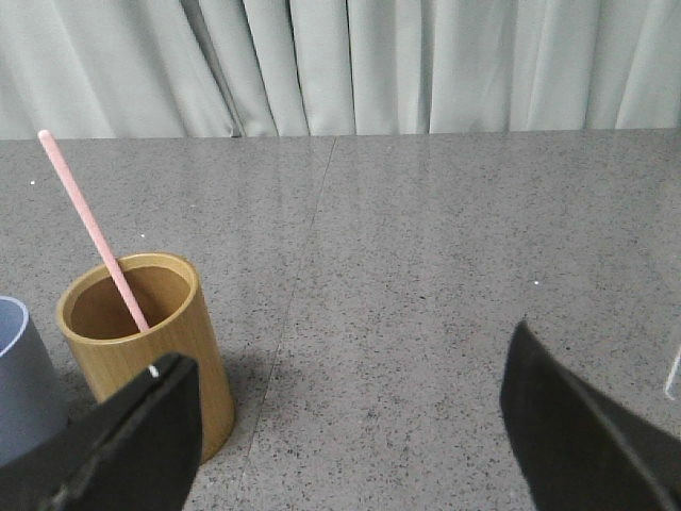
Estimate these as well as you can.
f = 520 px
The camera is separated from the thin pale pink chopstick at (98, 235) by thirteen inches.
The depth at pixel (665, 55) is twenty-six inches.
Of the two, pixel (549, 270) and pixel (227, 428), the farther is pixel (549, 270).
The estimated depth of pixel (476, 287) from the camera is nineteen inches.
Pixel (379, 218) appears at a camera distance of twenty-four inches.
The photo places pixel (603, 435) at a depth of three inches.
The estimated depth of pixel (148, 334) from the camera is eleven inches.
